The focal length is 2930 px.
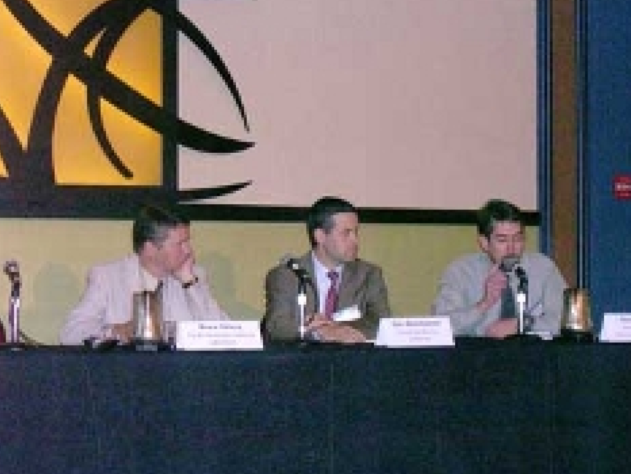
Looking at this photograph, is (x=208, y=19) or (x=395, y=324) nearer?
(x=395, y=324)

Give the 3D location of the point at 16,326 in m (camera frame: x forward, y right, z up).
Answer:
(8.12, -0.83, -0.25)

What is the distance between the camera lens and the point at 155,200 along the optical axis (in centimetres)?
1161

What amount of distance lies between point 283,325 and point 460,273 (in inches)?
37.1

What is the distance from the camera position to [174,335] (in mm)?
8530

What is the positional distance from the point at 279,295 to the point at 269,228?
7.12 ft

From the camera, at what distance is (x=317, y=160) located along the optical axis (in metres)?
12.3

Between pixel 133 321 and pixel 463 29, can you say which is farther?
pixel 463 29

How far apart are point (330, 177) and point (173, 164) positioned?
91 cm

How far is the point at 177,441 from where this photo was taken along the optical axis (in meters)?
7.49

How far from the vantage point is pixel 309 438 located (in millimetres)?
7745

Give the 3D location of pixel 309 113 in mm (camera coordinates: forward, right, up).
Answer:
(12337, -26, 519)

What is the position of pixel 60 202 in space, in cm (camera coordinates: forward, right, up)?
(1128, -98, 13)

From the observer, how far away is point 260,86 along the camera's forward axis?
12150 mm

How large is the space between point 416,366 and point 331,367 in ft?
0.98

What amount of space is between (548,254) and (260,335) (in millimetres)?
5215

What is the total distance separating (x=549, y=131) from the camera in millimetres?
13198

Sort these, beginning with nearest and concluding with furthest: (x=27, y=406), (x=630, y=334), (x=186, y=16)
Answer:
1. (x=27, y=406)
2. (x=630, y=334)
3. (x=186, y=16)

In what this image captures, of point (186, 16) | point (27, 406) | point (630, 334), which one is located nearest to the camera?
point (27, 406)

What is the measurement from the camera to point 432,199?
12.8 meters

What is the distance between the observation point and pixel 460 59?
13.0 meters

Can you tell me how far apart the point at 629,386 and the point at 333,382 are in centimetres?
111
